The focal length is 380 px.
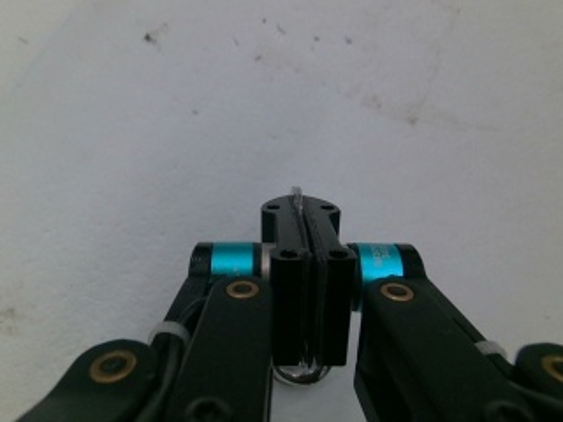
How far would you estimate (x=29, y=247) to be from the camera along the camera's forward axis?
5.48 inches

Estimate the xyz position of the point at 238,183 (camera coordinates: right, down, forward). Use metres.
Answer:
(-0.017, -0.011, 0.150)

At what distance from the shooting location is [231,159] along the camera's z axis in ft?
0.500

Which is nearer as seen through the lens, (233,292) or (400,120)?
(233,292)

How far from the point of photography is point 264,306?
67 millimetres

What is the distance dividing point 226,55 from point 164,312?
0.362ft

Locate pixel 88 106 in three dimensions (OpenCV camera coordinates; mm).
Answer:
(-82, -44, 157)

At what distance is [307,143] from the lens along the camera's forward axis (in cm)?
15.5

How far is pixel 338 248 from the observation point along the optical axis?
0.084 m

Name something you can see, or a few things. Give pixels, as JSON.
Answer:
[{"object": "thin wire ring", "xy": [296, 190]}]

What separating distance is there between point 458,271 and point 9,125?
0.188m

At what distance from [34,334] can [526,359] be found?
146 mm

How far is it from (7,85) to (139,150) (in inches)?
2.69

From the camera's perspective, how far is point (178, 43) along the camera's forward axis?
16.7 centimetres

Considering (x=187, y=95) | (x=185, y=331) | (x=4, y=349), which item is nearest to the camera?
(x=185, y=331)

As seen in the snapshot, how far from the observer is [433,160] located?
6.12 inches

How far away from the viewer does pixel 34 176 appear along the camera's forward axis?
0.483 feet

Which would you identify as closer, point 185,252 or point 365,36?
point 185,252
